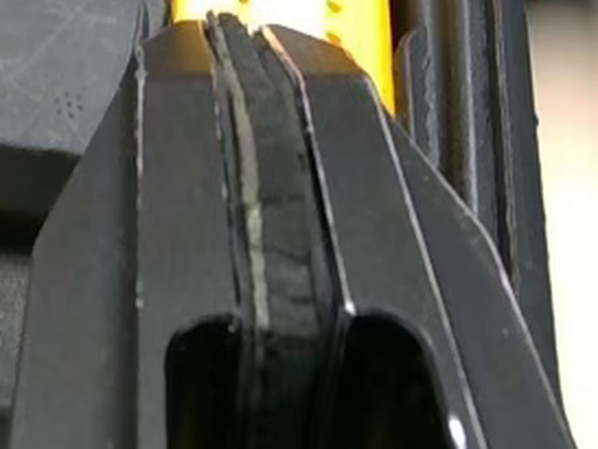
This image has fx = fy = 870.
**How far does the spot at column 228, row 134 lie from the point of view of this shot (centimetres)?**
6.7

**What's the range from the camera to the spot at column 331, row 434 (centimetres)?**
6.4

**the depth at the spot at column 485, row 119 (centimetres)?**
10.3

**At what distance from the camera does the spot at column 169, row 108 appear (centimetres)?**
6.8

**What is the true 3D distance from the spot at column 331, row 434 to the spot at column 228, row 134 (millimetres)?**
23

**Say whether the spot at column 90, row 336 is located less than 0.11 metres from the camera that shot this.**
Yep

